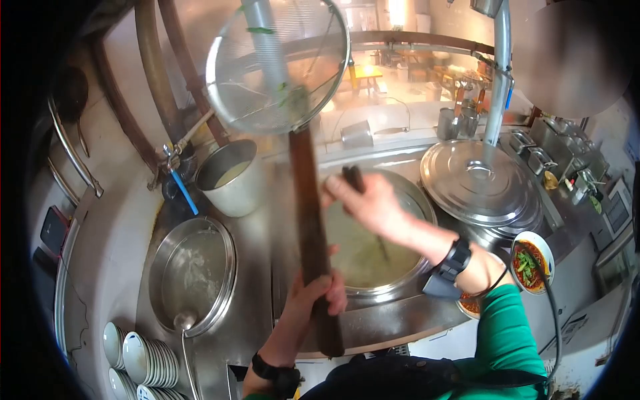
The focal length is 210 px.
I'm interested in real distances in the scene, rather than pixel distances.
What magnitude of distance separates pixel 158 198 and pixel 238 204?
2.431 ft

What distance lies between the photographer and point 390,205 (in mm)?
241

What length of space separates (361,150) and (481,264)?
2.601ft

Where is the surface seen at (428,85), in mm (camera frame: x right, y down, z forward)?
(1416, -1904, 2549)

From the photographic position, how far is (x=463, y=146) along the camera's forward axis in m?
0.90

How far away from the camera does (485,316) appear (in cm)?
20.1

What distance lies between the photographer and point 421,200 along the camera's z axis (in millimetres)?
756

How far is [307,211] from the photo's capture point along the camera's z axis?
0.26m

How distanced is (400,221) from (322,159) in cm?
76.9

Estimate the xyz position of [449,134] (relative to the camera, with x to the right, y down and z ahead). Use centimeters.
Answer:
(58.3, -38.4, 90.3)

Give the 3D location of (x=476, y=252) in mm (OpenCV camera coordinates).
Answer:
(194, 61, 233)

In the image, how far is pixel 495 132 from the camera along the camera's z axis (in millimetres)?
790

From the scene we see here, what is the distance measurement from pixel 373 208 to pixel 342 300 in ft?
0.40

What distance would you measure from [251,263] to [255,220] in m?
0.18

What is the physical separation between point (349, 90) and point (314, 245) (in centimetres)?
346.4

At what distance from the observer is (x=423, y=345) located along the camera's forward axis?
1096 millimetres

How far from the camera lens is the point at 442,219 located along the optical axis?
717mm

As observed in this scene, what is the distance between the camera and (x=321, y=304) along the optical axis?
0.787 feet
